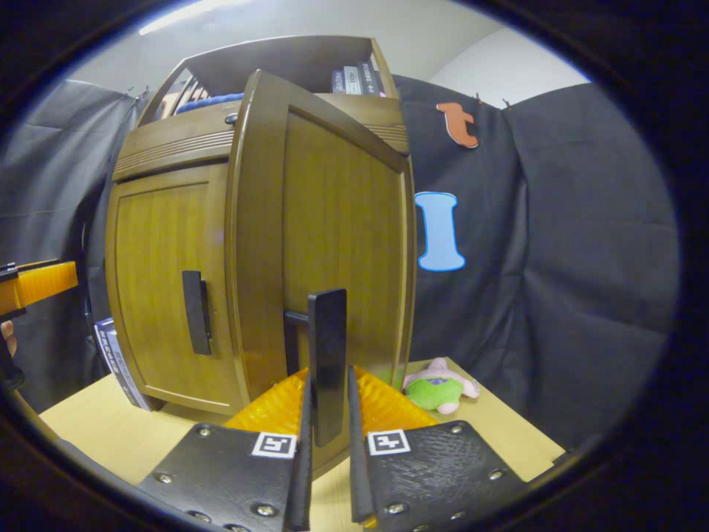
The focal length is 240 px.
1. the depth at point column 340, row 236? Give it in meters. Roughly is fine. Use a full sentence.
Point column 340, row 236 appears at a camera distance of 0.22 meters.
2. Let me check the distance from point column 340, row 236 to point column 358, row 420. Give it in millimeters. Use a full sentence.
Between point column 340, row 236 and point column 358, row 420, the distance is 179 millimeters.
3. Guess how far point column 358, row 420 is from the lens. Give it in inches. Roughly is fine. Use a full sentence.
From the lens, point column 358, row 420 is about 3 inches away.
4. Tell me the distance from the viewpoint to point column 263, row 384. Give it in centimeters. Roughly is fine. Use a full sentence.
Point column 263, row 384 appears at a camera distance of 14 centimeters.
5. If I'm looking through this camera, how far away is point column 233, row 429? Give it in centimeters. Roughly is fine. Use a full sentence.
The range from the camera to point column 233, row 429 is 6 centimeters.
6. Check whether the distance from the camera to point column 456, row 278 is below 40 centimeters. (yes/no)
no
